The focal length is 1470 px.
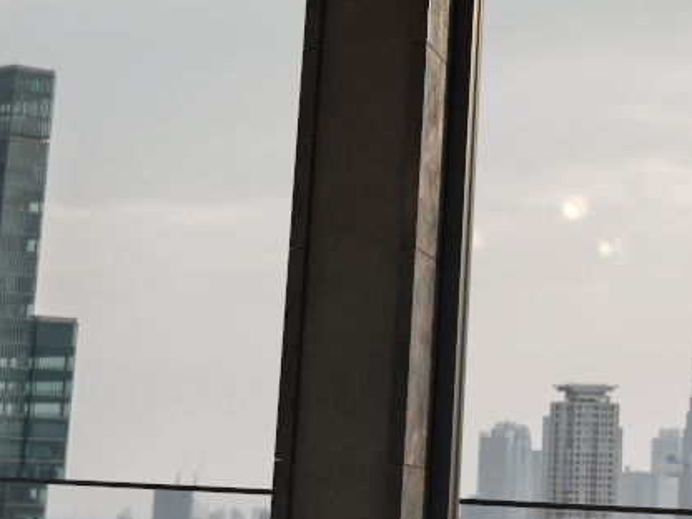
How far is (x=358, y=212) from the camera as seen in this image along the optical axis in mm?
4197

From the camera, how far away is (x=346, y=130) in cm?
426

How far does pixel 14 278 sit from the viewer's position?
4863 millimetres

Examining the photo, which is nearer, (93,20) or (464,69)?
(464,69)

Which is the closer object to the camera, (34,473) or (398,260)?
(398,260)

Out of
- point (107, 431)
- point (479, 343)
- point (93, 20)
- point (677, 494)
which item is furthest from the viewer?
point (93, 20)

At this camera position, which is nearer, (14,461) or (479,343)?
(479,343)

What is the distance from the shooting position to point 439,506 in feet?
13.7

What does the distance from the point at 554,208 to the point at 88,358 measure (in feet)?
5.13

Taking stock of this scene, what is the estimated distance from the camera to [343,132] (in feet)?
14.0

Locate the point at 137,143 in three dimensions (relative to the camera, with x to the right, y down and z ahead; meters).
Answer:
(-0.68, -0.37, 4.81)

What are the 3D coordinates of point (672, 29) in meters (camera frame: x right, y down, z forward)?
(0.95, -0.67, 4.27)

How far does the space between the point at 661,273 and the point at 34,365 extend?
6.65 feet

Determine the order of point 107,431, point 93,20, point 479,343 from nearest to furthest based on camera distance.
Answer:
point 479,343
point 107,431
point 93,20

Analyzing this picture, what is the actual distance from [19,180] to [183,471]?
1161 mm

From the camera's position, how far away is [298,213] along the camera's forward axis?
4.23 metres

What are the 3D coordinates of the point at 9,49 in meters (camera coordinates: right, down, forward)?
(-1.14, -0.71, 5.05)

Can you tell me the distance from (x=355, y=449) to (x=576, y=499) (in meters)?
0.64

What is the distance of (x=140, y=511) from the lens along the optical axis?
14.9ft

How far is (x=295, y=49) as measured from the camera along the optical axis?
15.3 ft

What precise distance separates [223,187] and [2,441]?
1091mm

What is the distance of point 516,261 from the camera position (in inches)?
169

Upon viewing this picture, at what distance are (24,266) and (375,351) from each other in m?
1.39
